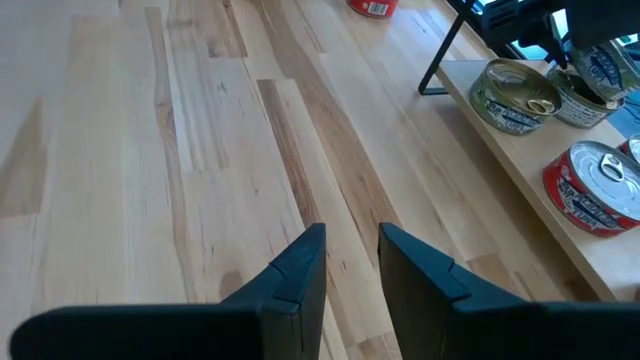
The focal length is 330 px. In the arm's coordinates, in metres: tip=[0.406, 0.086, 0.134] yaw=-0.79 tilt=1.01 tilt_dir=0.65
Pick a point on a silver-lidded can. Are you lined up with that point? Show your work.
Silver-lidded can: at (514, 96)
Going straight down, the gripper lands at: (299, 329)
Error right in the picture ~ 0.197 m
Error up in the picture ~ 0.210 m
Picture right, in the arm's axes = (cos(yaw), sin(yaw)) = (cos(-0.79), sin(-0.79)) = (0.704, -0.710)
Picture up, in the arm's axes = (-sin(yaw), cos(yaw)) = (0.710, 0.704)
Move = error right * picture right + error up * picture up = 0.197 * (0.704, -0.710) + 0.210 * (0.710, 0.704) = (0.288, 0.008) m
Target = tip + move = (0.406, 0.086) + (0.288, 0.008) = (0.694, 0.094) m
Distance to move = sqrt(0.288**2 + 0.008**2) = 0.288 m
Lined up (within 0.02 m)? 0.288 >= 0.02, so no
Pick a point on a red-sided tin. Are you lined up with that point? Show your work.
Red-sided tin: at (592, 175)
Going straight down, the gripper lands at: (299, 329)
Error right in the picture ~ 0.241 m
Error up in the picture ~ 0.119 m
Picture right, in the arm's axes = (cos(yaw), sin(yaw)) = (cos(-0.79), sin(-0.79)) = (0.704, -0.710)
Picture up, in the arm's axes = (-sin(yaw), cos(yaw)) = (0.710, 0.704)
Move = error right * picture right + error up * picture up = 0.241 * (0.704, -0.710) + 0.119 * (0.710, 0.704) = (0.254, -0.087) m
Target = tip + move = (0.406, 0.086) + (0.254, -0.087) = (0.660, -0.001) m
Distance to move = sqrt(0.254**2 + (-0.087)**2) = 0.268 m
Lined up (within 0.02 m)? 0.268 >= 0.02, so no
